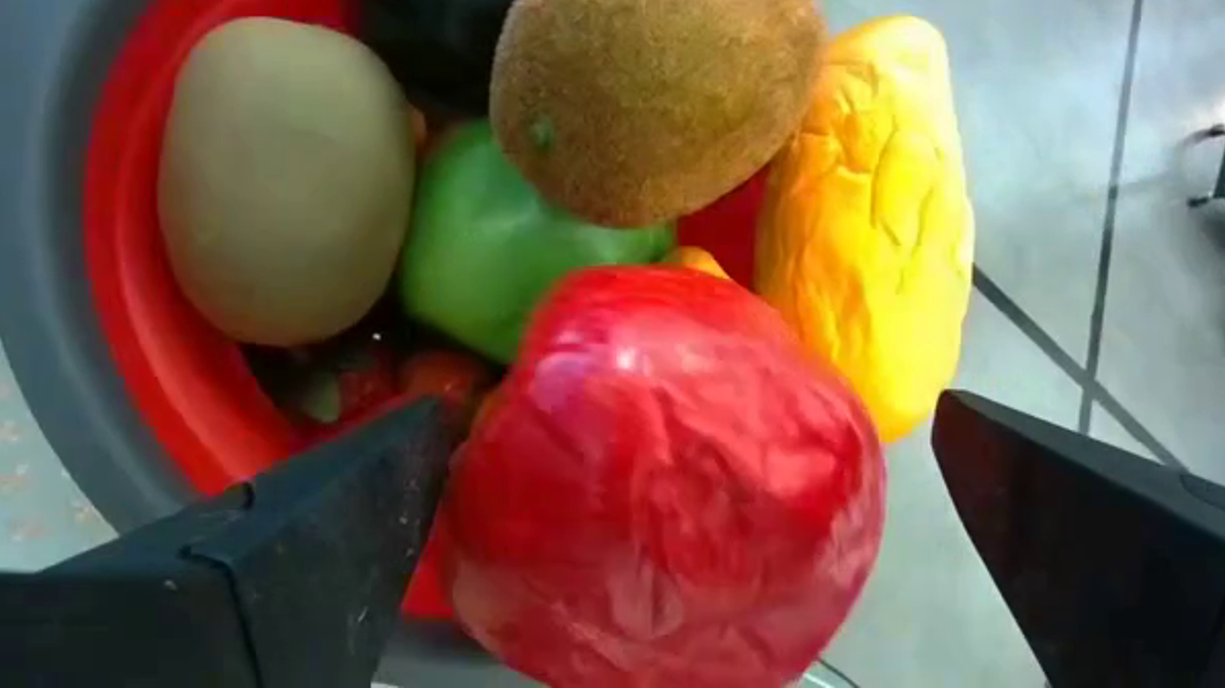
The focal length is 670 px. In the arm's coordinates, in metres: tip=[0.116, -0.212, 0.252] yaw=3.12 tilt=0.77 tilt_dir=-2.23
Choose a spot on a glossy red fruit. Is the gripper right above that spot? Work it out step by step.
Glossy red fruit: at (670, 471)
Where the gripper would land: (711, 427)
Gap right in the image ~ -0.015 m
Gap up in the image ~ -0.007 m
Image right, in the arm's axes = (cos(yaw), sin(yaw)) = (cos(3.12), sin(3.12)) = (-1.000, 0.022)
Image up, in the arm's axes = (-sin(yaw), cos(yaw)) = (-0.022, -1.000)
Move = gap right * image right + gap up * image up = -0.015 * (-1.000, 0.022) + (-0.007) * (-0.022, -1.000) = (0.015, 0.007) m
New position = tip + move = (0.116, -0.212) + (0.015, 0.007) = (0.131, -0.205) m
Length of the move = sqrt(0.015**2 + 0.007**2) = 0.017 m
Lined up (within 0.02 m)? 0.017 < 0.02, so yes
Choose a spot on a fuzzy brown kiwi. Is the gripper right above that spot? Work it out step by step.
Fuzzy brown kiwi: at (660, 74)
Where the gripper would land: (711, 427)
Gap right in the image ~ -0.011 m
Gap up in the image ~ 0.060 m
Image right, in the arm's axes = (cos(yaw), sin(yaw)) = (cos(3.12), sin(3.12)) = (-1.000, 0.022)
Image up, in the arm's axes = (-sin(yaw), cos(yaw)) = (-0.022, -1.000)
Move = gap right * image right + gap up * image up = -0.011 * (-1.000, 0.022) + 0.060 * (-0.022, -1.000) = (0.010, -0.060) m
New position = tip + move = (0.116, -0.212) + (0.010, -0.060) = (0.126, -0.272) m
Length of the move = sqrt(0.010**2 + (-0.060)**2) = 0.061 m
Lined up (within 0.02 m)? 0.061 >= 0.02, so no
